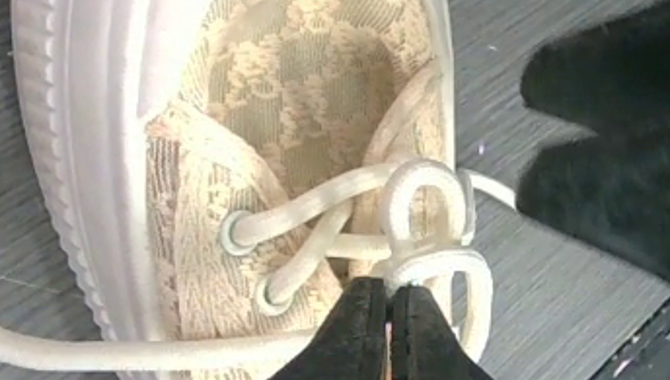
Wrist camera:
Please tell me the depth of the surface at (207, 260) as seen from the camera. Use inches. ~6.5 inches
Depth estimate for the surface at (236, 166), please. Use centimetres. ~16.3 centimetres
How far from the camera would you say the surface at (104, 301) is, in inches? ~7.0 inches
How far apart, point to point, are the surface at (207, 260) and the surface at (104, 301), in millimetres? ~29 millimetres
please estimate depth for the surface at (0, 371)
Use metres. ~0.196 metres
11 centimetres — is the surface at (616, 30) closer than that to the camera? no
